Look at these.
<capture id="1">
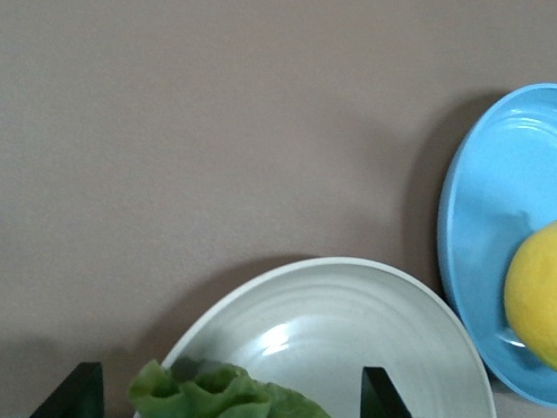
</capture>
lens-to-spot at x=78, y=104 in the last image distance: 18.9 cm
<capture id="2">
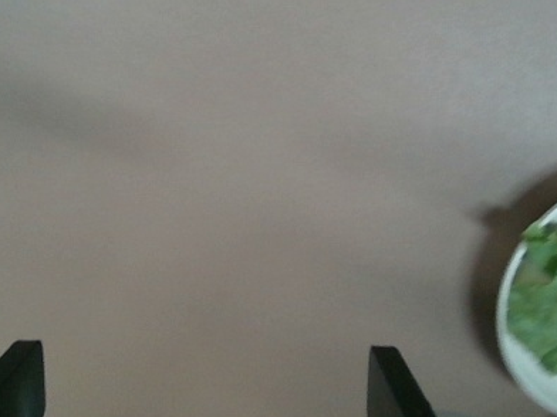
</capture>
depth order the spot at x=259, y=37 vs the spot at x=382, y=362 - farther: the spot at x=259, y=37
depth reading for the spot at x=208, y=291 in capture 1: 20.5 cm
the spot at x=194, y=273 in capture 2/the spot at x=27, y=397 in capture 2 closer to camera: the spot at x=27, y=397 in capture 2
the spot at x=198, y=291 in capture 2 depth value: 41.6 cm
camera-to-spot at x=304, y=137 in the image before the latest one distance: 23.4 cm
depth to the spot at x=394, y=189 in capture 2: 39.6 cm
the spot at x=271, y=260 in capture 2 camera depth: 41.0 cm
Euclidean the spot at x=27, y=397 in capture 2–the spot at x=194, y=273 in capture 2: 27.1 cm
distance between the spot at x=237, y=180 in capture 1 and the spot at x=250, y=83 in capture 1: 5.1 cm
